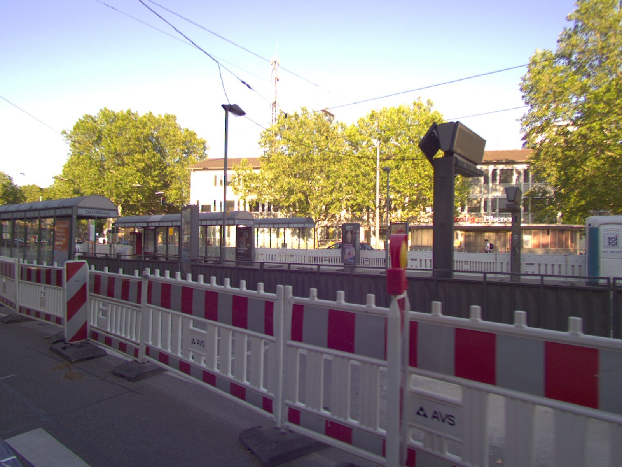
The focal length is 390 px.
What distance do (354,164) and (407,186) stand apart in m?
6.24

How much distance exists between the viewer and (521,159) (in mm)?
51384

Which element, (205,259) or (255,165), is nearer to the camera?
(205,259)

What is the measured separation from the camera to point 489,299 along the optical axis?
5.75 meters

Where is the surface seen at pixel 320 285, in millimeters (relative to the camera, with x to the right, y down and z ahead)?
(161, 943, 7327)

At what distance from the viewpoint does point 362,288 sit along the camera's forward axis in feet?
22.4

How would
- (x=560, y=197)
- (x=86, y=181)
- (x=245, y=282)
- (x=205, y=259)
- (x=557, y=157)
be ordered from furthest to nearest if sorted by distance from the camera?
(x=86, y=181), (x=560, y=197), (x=557, y=157), (x=205, y=259), (x=245, y=282)

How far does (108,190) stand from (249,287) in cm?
5321

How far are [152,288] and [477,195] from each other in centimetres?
4903

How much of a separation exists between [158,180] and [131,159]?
654 centimetres

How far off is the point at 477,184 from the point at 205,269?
163ft

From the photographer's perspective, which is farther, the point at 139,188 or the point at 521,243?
the point at 139,188

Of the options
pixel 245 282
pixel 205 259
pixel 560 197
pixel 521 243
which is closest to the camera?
pixel 245 282

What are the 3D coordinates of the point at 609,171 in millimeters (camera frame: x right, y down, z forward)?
(23159, -4668, 31960)

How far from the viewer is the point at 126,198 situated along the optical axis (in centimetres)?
5841

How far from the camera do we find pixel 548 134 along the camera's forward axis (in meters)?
29.2

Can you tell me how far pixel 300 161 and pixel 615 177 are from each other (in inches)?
1140

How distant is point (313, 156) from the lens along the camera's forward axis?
41740 millimetres

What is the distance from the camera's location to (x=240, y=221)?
20.8m

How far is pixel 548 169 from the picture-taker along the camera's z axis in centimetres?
2869

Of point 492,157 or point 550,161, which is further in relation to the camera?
point 492,157

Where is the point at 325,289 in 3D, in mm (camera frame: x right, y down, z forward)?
(256, 998, 7163)

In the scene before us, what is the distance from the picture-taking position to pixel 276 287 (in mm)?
7836
